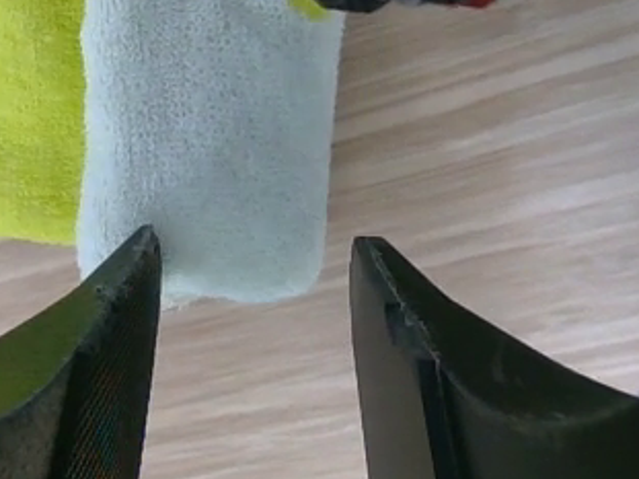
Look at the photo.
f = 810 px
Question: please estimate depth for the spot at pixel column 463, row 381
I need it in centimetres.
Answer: Roughly 8.4 centimeters from the viewpoint.

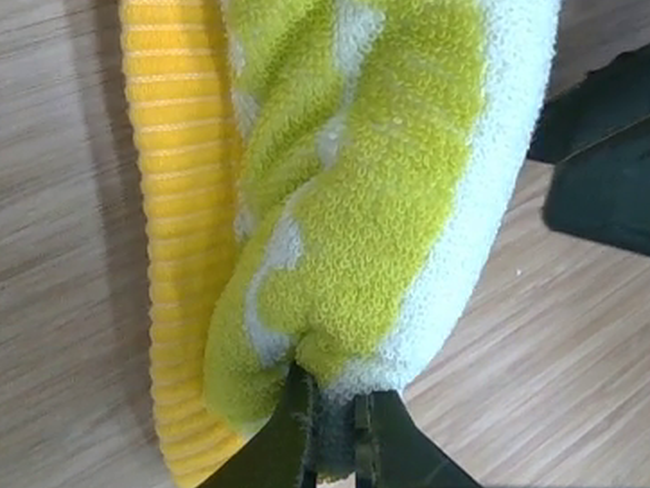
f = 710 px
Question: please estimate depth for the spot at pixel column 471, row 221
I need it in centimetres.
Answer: Roughly 12.6 centimeters from the viewpoint.

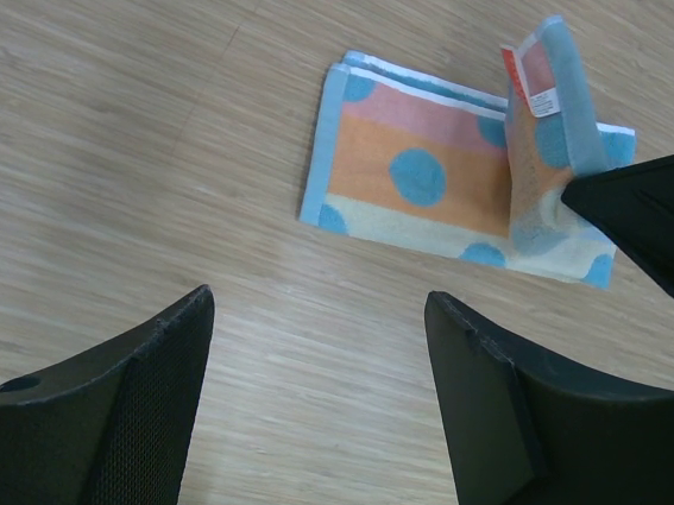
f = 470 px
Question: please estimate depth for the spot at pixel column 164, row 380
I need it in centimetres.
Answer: Roughly 10.3 centimeters from the viewpoint.

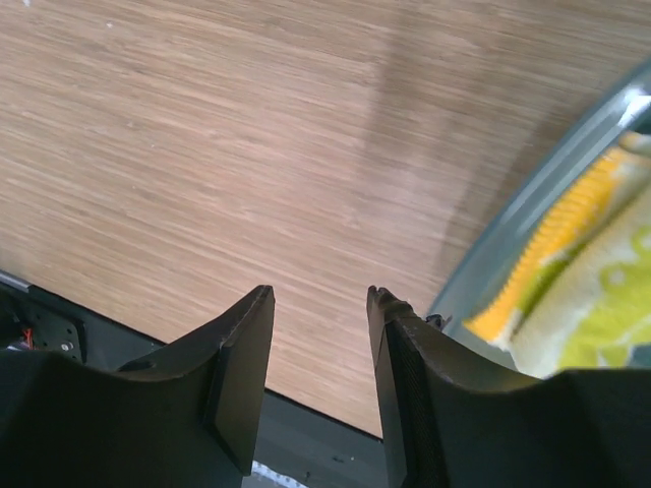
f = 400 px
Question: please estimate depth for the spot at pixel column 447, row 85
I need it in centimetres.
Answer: Roughly 20.3 centimeters from the viewpoint.

